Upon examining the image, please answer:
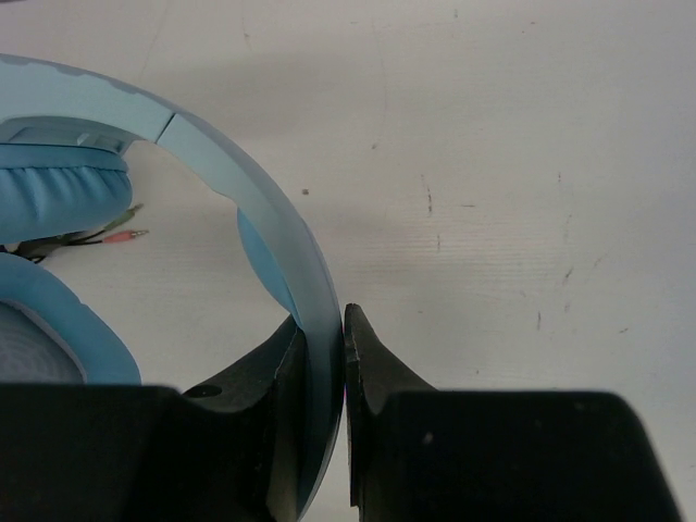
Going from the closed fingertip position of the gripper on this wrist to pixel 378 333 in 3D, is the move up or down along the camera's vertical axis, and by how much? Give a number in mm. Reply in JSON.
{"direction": "down", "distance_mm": 41}

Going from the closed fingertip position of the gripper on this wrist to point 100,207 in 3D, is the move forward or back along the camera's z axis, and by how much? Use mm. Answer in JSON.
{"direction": "back", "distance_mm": 21}

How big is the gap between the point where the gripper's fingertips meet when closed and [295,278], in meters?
0.042

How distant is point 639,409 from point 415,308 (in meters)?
0.192

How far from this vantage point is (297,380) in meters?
0.098

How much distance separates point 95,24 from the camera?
17.21 inches

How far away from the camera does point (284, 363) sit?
93 millimetres

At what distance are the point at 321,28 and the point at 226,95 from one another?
0.108 metres

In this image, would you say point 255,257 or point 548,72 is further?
point 548,72

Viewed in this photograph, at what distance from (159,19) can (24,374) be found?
0.385 metres

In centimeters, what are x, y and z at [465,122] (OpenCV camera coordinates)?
(10.0, -12.4, 36.2)

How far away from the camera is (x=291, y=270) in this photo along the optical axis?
0.361 ft

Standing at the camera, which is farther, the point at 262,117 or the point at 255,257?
the point at 262,117

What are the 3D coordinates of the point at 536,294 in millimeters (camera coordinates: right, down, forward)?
(155, 22, 350)

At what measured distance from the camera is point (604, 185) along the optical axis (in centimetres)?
33.9

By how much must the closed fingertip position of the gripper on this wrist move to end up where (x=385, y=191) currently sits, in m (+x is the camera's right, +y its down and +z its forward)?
(0.039, -0.083, 0.226)

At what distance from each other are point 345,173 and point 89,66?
11.79 inches

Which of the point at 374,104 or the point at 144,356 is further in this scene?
the point at 144,356

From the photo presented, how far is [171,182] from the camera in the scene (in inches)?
16.51

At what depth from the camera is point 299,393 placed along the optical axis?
0.338 ft

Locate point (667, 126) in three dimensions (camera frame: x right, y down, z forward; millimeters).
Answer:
(250, -110, 330)

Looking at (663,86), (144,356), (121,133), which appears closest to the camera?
(121,133)

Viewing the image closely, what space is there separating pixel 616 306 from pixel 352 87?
0.288m

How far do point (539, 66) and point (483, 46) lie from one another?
5.0 centimetres

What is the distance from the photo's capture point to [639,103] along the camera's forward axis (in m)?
0.334

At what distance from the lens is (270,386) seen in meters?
0.079

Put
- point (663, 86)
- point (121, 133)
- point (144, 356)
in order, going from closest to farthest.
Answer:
point (121, 133)
point (663, 86)
point (144, 356)
